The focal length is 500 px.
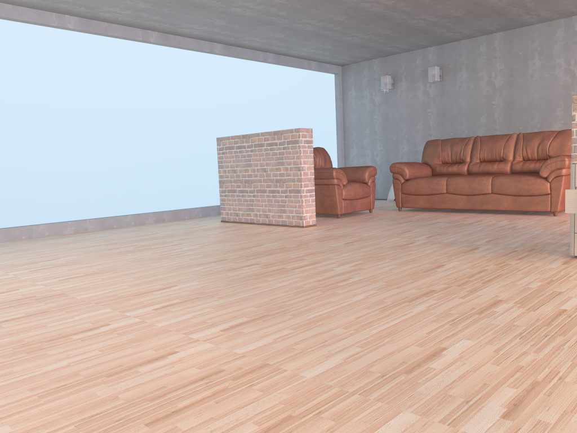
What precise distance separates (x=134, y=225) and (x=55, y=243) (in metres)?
1.42

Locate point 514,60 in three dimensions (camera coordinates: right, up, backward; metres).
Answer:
(3.23, 2.23, -7.16)

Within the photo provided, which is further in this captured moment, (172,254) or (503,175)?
(503,175)

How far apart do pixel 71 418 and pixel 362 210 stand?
5.40m

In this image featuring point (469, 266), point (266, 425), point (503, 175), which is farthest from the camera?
point (503, 175)

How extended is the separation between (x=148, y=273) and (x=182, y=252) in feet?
2.68

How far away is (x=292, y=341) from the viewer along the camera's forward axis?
1875 millimetres

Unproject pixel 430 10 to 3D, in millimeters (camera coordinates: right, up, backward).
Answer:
(1726, 2499, -6063)

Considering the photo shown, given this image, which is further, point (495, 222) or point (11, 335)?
point (495, 222)

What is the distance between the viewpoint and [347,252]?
374 cm

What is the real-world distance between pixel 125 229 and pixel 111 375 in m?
4.52

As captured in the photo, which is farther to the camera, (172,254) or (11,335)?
(172,254)

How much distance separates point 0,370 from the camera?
1.71 meters

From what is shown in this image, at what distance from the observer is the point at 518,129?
284 inches

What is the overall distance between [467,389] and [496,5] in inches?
229

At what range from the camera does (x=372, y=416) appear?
1.29 m

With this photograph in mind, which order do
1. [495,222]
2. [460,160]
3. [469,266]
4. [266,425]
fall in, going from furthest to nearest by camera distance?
[460,160] → [495,222] → [469,266] → [266,425]

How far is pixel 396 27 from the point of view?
675cm

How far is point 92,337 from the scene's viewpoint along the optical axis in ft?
6.61

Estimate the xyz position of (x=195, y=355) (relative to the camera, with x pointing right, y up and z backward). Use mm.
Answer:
(-331, -493, -1774)

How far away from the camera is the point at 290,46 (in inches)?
298

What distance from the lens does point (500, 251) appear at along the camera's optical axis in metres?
3.52

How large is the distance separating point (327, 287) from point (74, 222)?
13.5 ft
